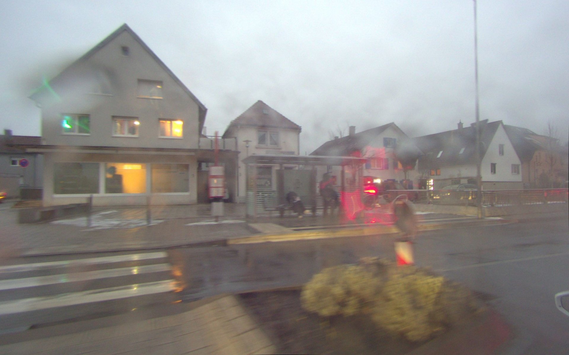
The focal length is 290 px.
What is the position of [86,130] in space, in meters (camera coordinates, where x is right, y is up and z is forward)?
(-13.97, 3.32, 20.41)

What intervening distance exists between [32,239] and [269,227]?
19.3 feet

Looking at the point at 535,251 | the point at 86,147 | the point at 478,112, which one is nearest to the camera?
the point at 535,251

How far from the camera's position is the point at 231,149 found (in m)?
22.5

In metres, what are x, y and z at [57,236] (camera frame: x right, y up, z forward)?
(-5.91, -1.41, 7.52)

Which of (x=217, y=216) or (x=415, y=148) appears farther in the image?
(x=415, y=148)

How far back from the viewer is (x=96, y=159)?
2051 cm

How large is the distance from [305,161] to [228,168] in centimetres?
1618

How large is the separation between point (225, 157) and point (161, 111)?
21.5 feet

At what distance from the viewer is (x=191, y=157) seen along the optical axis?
881 inches

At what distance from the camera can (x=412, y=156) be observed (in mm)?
29837

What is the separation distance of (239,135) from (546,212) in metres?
19.7

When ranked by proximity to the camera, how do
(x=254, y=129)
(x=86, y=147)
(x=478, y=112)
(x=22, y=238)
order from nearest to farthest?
(x=22, y=238) < (x=478, y=112) < (x=86, y=147) < (x=254, y=129)

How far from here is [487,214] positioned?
37.8 feet

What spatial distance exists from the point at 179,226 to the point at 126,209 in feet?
47.3

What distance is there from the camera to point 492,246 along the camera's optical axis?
6830 mm

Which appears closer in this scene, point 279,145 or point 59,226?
point 59,226

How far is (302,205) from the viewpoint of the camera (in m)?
11.7

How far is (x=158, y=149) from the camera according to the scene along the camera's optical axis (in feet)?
67.3

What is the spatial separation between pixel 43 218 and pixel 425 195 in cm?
1645

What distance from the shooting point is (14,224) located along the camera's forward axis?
9.41 m

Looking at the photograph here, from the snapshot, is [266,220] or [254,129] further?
[254,129]

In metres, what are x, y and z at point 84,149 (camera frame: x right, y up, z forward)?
(-13.39, 1.94, 19.27)
